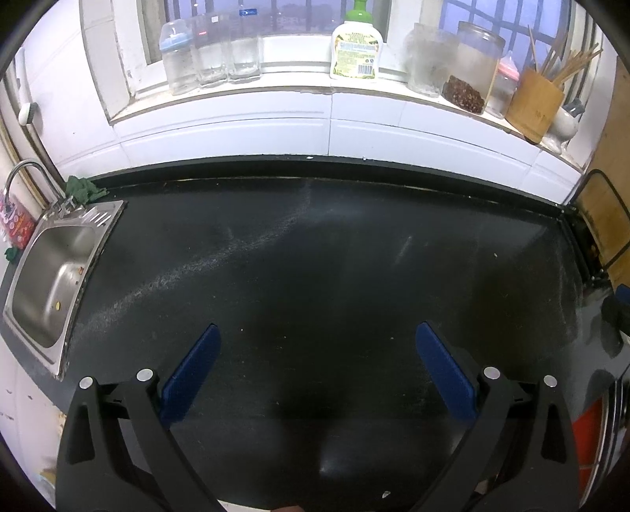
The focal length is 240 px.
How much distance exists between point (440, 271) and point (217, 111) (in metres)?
0.440

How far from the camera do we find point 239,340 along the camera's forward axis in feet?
0.881

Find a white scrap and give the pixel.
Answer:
[386, 493]

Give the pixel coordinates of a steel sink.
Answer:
(51, 276)

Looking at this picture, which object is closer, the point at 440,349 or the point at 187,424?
the point at 440,349

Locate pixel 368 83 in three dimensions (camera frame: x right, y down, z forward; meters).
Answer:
(0.084, -0.274, 0.308)

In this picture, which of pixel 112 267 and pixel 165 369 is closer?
pixel 165 369

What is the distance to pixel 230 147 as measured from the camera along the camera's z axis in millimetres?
391

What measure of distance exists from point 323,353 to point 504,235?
416 millimetres

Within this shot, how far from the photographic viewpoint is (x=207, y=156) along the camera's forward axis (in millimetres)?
406

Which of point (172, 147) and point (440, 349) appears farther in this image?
point (172, 147)

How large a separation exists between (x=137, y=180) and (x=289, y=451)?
1.924 ft

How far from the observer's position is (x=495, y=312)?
28.8cm

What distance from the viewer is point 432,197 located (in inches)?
16.43

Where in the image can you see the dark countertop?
[315, 256]

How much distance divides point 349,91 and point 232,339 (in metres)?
0.383

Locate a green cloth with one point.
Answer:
(83,189)

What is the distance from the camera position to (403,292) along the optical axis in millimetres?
309

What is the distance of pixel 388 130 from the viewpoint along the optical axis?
352 mm

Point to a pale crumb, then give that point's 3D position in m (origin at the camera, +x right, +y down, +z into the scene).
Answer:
[495,255], at (0.324, 0.000, 0.347)

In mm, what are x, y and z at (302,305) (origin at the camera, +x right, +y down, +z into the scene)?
(-16, 62, 298)

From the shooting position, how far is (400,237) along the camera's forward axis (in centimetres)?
36.1
